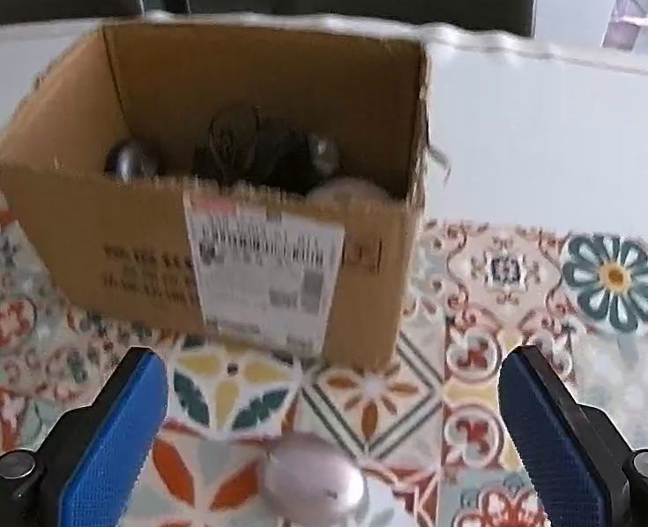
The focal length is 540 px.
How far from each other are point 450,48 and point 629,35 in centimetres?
148.8

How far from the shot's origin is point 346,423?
32.9cm

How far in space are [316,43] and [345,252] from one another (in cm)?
15.1

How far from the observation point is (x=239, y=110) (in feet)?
1.229

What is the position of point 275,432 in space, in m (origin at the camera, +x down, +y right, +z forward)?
(0.105, -0.030, 0.326)

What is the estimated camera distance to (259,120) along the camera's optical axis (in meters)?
0.378

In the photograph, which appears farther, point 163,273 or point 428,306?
point 428,306

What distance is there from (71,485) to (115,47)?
352 millimetres

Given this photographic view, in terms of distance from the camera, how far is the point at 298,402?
0.339 m

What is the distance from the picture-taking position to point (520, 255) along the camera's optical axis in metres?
0.399

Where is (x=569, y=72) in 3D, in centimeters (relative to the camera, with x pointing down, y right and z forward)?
(-20.9, 27.7, 53.8)

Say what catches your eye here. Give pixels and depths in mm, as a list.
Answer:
- patterned tablecloth (615, 282): 379 mm

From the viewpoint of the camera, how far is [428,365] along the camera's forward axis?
0.350m

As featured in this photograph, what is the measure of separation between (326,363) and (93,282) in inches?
6.25

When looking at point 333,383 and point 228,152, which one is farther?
point 228,152

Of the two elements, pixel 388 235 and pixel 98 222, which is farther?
pixel 98 222

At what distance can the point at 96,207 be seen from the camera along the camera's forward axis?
25.7cm

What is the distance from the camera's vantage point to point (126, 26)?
0.334 metres
